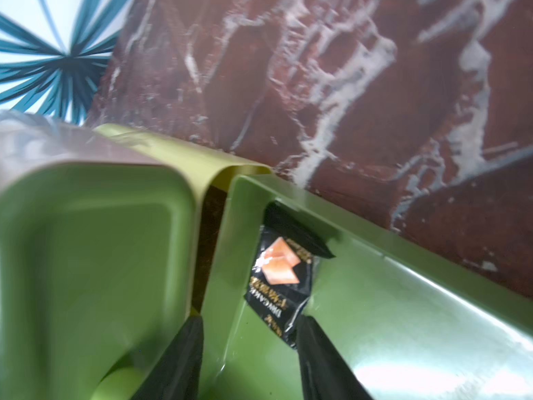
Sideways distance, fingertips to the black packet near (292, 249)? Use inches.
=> 1.0 inches right to line up with the black packet near (292, 249).
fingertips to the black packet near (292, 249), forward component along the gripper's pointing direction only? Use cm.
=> Approximately 5.1 centimeters.
